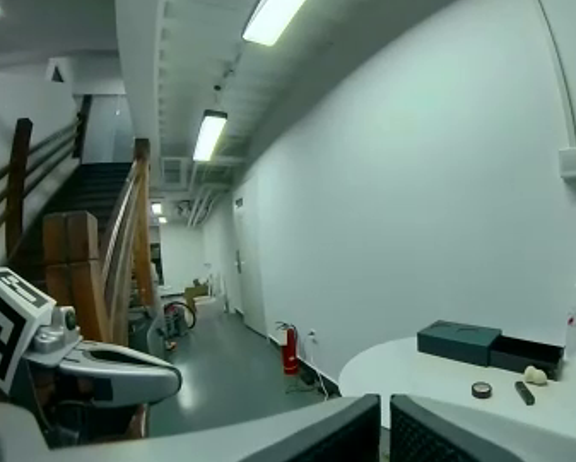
depth to the point at [469, 243] = 758 millimeters
nearest to cam (the point at [354, 317]|the point at [515, 88]) = The point at [515, 88]
estimated depth of the point at [344, 387] = 572 millimeters
